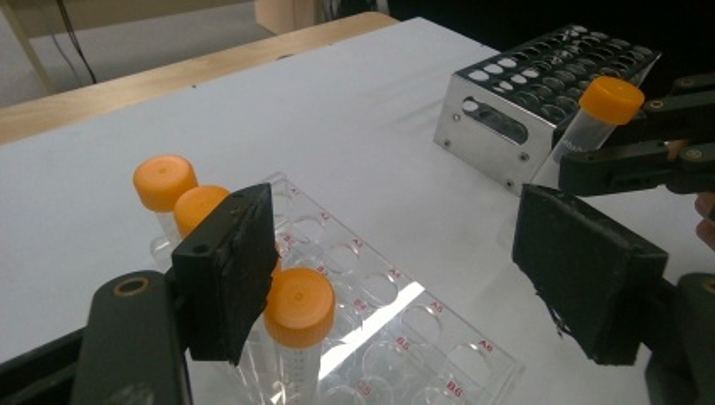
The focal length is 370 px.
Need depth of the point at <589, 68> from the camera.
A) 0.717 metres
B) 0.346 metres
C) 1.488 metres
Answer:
B) 0.346 metres
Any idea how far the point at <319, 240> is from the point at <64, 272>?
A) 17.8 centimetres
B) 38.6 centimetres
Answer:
A) 17.8 centimetres
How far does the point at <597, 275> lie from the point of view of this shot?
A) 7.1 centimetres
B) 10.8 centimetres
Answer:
A) 7.1 centimetres
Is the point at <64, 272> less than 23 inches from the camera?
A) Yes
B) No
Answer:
A) Yes
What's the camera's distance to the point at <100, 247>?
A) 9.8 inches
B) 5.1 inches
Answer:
A) 9.8 inches
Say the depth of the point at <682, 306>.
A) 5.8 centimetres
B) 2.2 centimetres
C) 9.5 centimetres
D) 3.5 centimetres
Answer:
A) 5.8 centimetres
